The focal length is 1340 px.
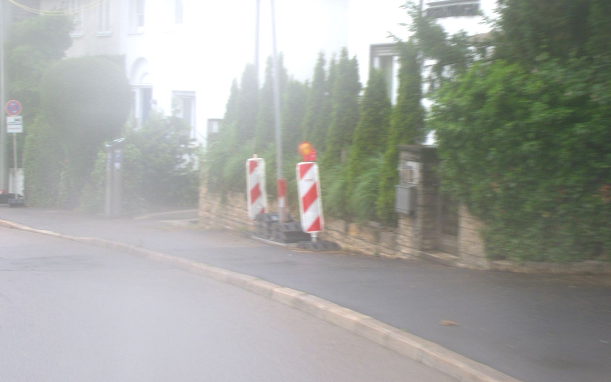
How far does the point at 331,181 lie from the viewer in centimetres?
2032

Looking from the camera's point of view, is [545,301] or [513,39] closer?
[545,301]

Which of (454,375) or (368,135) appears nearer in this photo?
(454,375)

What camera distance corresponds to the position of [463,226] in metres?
16.6

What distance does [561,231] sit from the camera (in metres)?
14.5

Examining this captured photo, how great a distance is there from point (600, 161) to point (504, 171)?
3.72 ft

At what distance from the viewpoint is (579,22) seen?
1497 centimetres

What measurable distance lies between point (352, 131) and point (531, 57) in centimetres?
326

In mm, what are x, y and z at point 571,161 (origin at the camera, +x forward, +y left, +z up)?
(14231, -2806, 309)

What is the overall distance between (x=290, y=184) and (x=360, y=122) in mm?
1530

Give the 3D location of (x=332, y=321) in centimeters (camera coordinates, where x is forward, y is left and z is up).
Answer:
(1268, -26, -123)

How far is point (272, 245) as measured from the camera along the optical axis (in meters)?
21.4

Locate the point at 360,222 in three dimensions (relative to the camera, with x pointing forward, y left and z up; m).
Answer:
(19.18, -0.78, -0.45)

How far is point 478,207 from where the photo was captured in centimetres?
1536

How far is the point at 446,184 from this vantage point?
1676cm

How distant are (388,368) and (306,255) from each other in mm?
9374

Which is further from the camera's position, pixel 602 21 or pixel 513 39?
pixel 513 39

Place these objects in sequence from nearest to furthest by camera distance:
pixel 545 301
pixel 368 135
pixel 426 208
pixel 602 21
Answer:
pixel 545 301 → pixel 602 21 → pixel 426 208 → pixel 368 135

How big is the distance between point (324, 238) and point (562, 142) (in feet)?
20.2

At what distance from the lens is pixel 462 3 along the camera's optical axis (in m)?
22.6

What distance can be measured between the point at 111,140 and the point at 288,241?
12.9 meters

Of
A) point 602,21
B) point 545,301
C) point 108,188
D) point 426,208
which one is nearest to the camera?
point 545,301

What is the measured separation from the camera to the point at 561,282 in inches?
577
